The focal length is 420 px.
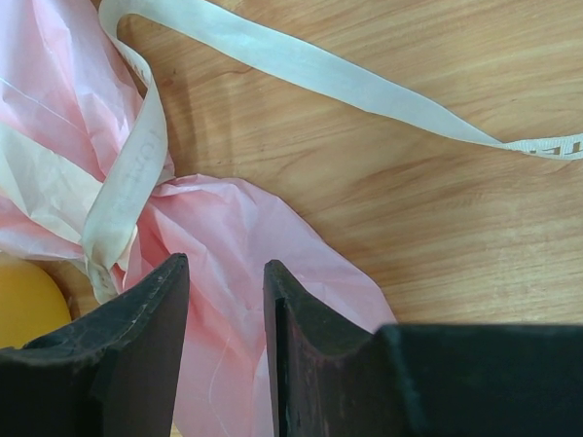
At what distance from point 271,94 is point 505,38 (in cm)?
12.2

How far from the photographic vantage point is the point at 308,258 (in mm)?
226

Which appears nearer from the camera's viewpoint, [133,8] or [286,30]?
[286,30]

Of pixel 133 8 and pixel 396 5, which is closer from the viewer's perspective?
pixel 396 5

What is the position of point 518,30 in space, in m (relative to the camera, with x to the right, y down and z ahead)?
(0.106, -0.088, 0.207)

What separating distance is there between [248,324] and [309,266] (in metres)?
0.046

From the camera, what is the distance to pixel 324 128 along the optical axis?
0.240 metres

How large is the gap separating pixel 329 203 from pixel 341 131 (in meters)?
0.041

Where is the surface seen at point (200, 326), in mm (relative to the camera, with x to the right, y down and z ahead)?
(-47, 56, 214)

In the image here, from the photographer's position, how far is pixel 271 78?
25.1 cm

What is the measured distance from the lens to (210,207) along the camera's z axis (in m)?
0.239

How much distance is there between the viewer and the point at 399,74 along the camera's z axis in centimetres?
22.6

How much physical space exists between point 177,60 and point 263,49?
65 mm

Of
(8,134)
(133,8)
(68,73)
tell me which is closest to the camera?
(8,134)

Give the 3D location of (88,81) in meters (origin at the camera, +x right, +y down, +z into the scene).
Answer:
(-0.113, -0.076, 0.218)

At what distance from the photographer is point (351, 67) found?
23.4 centimetres

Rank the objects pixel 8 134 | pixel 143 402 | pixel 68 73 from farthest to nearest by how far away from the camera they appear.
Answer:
1. pixel 68 73
2. pixel 8 134
3. pixel 143 402

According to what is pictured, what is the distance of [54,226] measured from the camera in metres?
0.226

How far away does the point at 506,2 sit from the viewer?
20.9 centimetres

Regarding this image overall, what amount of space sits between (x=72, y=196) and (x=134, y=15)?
14.9cm

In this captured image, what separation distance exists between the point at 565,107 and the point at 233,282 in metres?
0.174

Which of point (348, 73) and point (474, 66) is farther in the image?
point (348, 73)

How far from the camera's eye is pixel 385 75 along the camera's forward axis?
0.228 meters
